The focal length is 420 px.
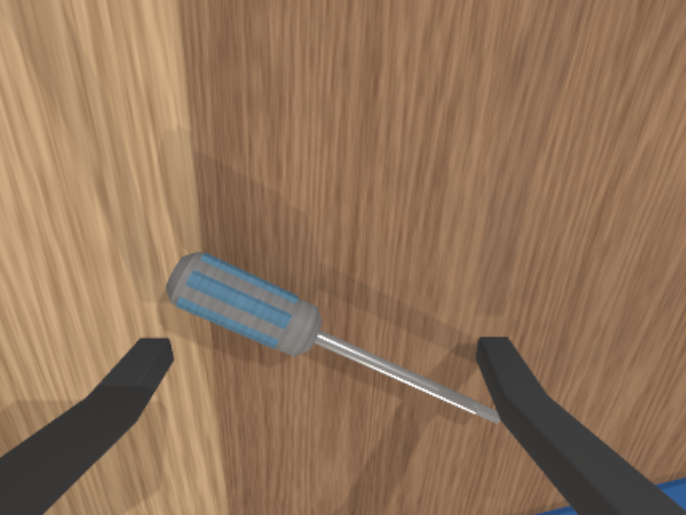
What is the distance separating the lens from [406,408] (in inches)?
6.09

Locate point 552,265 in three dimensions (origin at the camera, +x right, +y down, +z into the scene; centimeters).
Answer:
(6.5, 0.3, 12.9)

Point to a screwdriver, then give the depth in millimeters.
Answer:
(281,320), 120 millimeters

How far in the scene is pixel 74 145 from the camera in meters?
0.120

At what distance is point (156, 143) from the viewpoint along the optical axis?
0.119m

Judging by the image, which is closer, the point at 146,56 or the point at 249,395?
the point at 146,56

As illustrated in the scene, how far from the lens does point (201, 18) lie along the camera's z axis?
0.104m

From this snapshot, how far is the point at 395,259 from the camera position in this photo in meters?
0.129

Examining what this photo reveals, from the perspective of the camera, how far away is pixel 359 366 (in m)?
0.147

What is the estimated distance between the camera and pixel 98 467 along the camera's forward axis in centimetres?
17.5

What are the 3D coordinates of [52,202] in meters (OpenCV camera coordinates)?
(-0.085, -0.016, 0.127)

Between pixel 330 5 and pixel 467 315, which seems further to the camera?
pixel 467 315

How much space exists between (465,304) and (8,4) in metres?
0.146

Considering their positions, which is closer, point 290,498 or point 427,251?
point 427,251

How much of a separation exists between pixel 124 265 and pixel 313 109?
7.7 centimetres

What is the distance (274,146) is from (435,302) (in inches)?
2.70

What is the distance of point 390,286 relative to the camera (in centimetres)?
13.3
